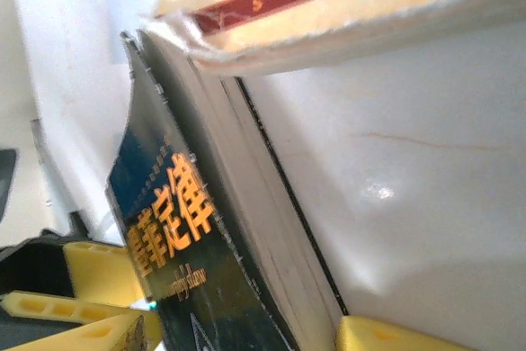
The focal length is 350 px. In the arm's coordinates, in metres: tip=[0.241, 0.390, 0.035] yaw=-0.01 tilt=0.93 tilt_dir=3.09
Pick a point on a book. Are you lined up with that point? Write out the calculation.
Book: at (229, 263)
Going straight down, the gripper lands at: (259, 322)
Offset right in the picture ≈ -0.013 m
Offset up in the picture ≈ 0.012 m
Picture right, in the arm's axes = (cos(yaw), sin(yaw)) = (cos(-0.01), sin(-0.01)) = (1.000, -0.010)
Picture up, in the arm's axes = (-sin(yaw), cos(yaw)) = (0.010, 1.000)
Move = offset right × picture right + offset up × picture up = -0.013 × (1.000, -0.010) + 0.012 × (0.010, 1.000) = (-0.013, 0.012) m
New position = tip + move = (0.241, 0.390) + (-0.013, 0.012) = (0.228, 0.402) m
Length of the move = √((-0.013)² + 0.012²) = 0.018 m
Lined up (within 0.02 m)? 0.018 < 0.02, so yes
